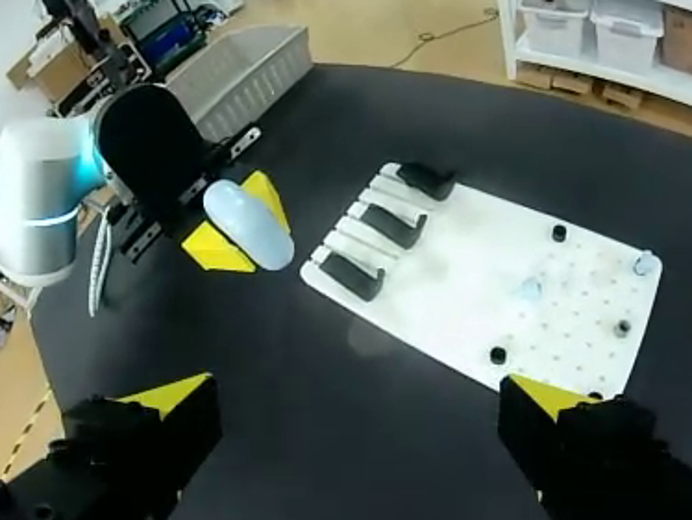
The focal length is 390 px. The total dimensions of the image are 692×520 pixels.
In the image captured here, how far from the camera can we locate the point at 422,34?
79.91 inches

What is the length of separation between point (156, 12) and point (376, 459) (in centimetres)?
409.5

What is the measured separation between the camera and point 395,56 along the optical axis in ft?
6.489

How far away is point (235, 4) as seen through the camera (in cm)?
353.6

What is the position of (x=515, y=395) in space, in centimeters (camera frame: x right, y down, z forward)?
(4.4, 3.6, 9.3)

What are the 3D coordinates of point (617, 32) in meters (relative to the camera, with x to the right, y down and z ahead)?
(1.013, -0.861, 1.028)

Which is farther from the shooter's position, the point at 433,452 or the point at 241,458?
the point at 241,458

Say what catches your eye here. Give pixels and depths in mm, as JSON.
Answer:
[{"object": "blue case", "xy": [247, 226], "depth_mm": 187}, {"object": "board", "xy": [546, 298], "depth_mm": 277}]

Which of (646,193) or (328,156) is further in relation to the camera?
(328,156)

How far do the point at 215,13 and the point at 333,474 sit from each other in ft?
14.378

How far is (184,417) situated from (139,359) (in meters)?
0.374

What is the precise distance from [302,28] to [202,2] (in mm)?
4028

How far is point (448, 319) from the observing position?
11.81 inches

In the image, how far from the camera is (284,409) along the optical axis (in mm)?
312

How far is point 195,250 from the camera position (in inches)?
8.30

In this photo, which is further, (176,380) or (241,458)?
(176,380)

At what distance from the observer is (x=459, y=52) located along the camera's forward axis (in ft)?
5.938

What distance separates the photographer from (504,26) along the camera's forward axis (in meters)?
1.368
